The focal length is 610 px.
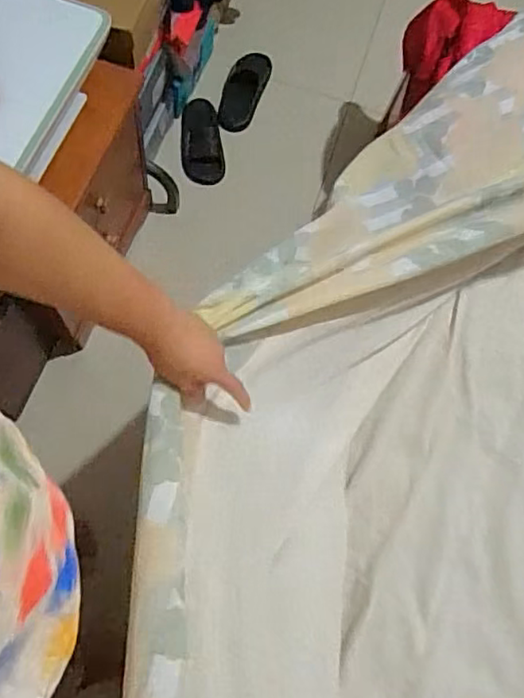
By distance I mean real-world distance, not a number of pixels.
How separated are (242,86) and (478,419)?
1094mm

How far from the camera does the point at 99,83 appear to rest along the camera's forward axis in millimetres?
979

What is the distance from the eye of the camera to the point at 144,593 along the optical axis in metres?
0.492

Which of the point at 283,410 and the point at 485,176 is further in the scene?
the point at 485,176

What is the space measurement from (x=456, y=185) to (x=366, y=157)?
5.52 inches

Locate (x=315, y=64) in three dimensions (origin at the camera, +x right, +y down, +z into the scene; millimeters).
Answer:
(150, -834, 1672)

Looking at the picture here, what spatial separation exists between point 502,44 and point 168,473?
89.9 cm

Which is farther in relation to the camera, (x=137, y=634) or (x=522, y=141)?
(x=522, y=141)

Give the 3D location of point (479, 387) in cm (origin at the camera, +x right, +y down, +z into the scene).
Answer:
(29.8, 3.8, 91.7)

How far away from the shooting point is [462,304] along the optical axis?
91.8cm

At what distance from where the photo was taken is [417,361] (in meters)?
0.902

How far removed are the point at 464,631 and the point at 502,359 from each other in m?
0.353

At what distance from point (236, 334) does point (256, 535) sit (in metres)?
0.215

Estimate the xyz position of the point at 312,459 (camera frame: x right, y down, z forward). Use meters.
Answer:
(0.054, 0.120, 0.775)

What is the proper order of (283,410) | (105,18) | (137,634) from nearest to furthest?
(137,634) < (283,410) < (105,18)

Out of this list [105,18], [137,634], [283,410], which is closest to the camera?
[137,634]

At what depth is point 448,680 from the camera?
0.830m

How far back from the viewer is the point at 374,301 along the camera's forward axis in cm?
83.2

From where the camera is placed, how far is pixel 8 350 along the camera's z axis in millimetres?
1053

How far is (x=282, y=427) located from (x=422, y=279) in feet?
0.914

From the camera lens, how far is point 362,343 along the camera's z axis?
0.848 metres

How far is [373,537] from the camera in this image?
2.793 ft
